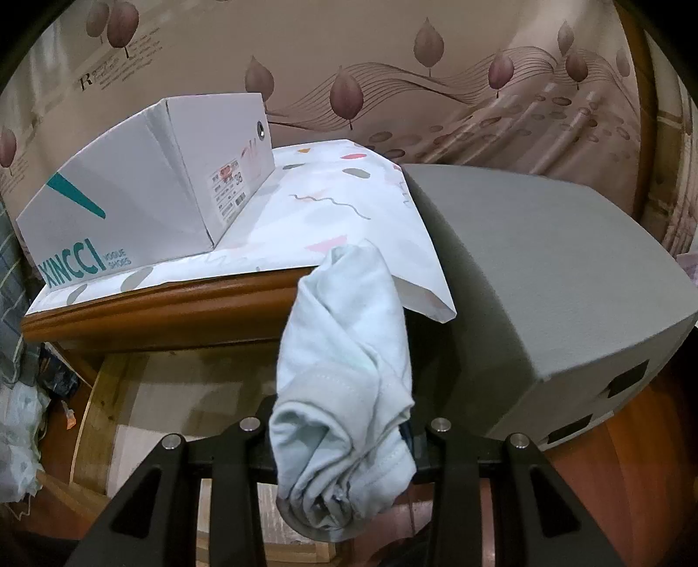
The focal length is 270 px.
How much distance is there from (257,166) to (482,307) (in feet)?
0.858

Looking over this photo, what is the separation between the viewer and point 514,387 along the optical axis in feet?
0.444

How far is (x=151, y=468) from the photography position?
50mm

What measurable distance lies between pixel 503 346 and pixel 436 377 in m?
0.170

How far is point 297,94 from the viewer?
35.9 cm

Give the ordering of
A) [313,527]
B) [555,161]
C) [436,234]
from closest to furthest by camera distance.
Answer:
1. [313,527]
2. [436,234]
3. [555,161]

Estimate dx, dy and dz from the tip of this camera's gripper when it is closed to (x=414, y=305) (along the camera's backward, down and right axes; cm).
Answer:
(-4.2, -3.3, 4.5)

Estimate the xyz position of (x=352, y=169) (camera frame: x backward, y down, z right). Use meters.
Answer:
(-0.282, -0.152, 0.009)

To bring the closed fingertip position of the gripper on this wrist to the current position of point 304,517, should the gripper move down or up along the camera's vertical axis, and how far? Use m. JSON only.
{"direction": "down", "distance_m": 0.032}

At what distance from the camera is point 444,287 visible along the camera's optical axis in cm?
17.9

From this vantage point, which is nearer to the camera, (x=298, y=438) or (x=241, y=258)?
(x=298, y=438)

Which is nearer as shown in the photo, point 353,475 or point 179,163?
point 353,475

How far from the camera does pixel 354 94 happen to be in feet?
1.172

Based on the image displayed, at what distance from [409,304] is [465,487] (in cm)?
12.9

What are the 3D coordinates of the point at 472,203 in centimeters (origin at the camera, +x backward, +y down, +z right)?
(-27.2, -11.4, 14.9)

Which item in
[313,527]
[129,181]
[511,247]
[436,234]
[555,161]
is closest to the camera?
[313,527]

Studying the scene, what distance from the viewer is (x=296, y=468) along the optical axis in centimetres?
6.5

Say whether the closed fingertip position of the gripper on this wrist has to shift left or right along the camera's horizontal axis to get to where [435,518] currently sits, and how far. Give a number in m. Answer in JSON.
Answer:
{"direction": "right", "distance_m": 0.020}

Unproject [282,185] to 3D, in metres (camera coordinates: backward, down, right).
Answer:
(-0.261, -0.123, -0.065)

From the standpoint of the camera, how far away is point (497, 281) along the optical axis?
0.169 metres

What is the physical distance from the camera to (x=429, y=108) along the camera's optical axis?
0.365 metres

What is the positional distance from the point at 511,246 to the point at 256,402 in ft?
1.116

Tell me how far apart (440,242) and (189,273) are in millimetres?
220

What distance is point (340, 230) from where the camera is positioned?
0.548 ft

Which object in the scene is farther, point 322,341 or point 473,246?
point 473,246

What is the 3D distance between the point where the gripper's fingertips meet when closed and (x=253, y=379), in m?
0.262

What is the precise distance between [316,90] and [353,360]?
470 mm
